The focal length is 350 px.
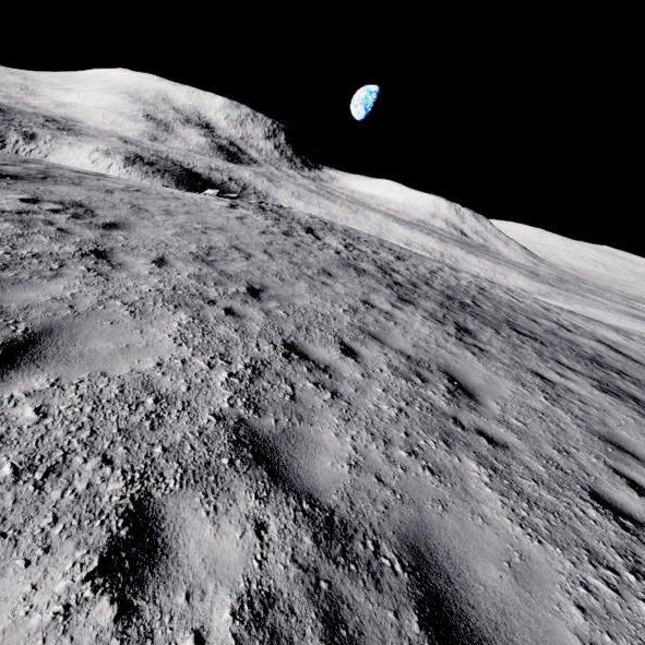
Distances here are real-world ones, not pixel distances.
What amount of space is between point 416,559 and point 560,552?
1502mm

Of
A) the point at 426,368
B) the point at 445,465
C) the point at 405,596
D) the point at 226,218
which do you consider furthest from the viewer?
the point at 226,218

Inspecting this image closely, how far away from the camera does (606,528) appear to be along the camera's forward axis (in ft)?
11.8

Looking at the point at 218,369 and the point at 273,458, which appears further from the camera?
the point at 218,369

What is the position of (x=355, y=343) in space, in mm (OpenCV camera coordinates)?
(565, 361, 6112)

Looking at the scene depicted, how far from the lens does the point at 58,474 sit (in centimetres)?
224

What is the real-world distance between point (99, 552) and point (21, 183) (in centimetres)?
1095

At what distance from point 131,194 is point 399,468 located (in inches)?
524

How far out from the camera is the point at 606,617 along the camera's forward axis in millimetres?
2610

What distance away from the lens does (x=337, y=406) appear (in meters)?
4.05

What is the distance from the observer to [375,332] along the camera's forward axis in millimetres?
6986

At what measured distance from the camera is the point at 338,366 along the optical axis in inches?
199

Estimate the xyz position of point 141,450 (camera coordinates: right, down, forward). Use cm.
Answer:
(-138, 97, 262)

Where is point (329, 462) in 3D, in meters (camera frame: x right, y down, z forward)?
(0.06, 1.25, 3.14)

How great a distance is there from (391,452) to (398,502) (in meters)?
0.64

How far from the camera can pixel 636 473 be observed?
4985mm

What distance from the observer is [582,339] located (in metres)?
13.7

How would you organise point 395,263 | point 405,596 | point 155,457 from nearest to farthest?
point 405,596 < point 155,457 < point 395,263

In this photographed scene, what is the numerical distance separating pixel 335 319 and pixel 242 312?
1.98 m

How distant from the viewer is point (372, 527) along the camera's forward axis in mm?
2639

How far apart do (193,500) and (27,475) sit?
3.43 feet

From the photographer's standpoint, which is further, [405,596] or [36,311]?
[36,311]

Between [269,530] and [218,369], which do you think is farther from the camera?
[218,369]
